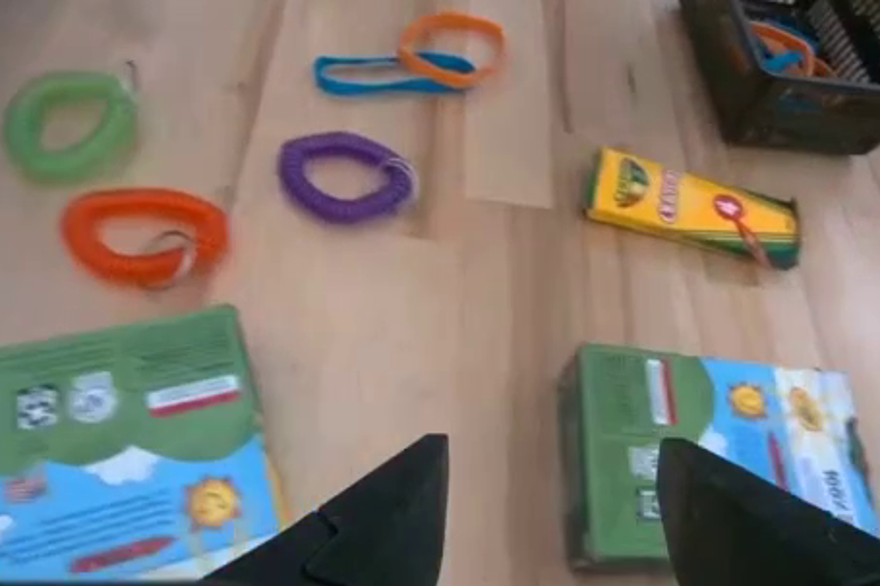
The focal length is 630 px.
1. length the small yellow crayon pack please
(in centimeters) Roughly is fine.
10 centimeters
